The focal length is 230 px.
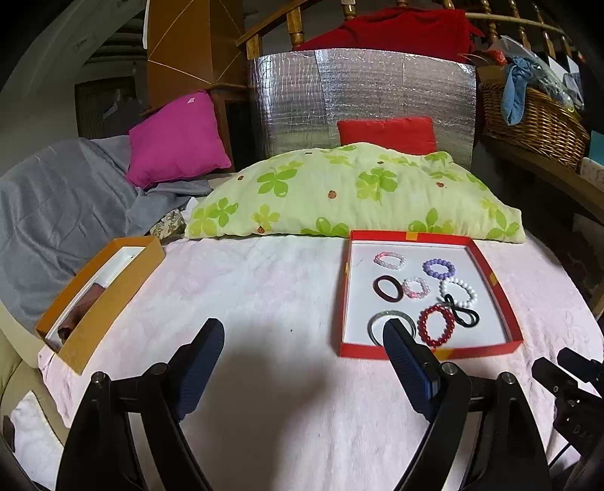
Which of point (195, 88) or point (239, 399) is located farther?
point (195, 88)

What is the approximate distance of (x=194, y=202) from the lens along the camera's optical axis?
2.131ft

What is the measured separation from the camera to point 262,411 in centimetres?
21.3

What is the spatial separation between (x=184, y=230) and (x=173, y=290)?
0.749ft

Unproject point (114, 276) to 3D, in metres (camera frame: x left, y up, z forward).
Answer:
(0.459, -0.043, 0.433)

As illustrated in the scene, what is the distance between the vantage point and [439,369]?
0.069 m

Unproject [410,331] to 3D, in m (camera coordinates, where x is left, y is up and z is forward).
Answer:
(-0.144, -0.095, 0.272)

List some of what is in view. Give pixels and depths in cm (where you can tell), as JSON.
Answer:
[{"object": "wicker basket", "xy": [536, 121]}, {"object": "pink bed cover", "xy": [264, 294], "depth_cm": 36.5}, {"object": "green pillow", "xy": [355, 196], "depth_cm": 46.9}, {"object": "red tray", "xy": [502, 298]}, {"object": "orange box", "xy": [110, 298], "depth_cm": 32.7}]

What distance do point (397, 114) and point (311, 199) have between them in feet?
2.278

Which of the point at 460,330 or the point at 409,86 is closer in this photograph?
the point at 460,330

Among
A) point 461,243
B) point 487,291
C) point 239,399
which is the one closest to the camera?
point 239,399

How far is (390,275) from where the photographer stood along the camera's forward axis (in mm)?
366

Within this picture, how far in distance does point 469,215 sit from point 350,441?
1.622 feet

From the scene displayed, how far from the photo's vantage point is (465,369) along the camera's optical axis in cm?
21.1

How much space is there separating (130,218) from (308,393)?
654 mm

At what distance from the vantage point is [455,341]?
245 millimetres

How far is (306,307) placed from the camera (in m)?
0.338

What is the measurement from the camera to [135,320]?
1.087 feet
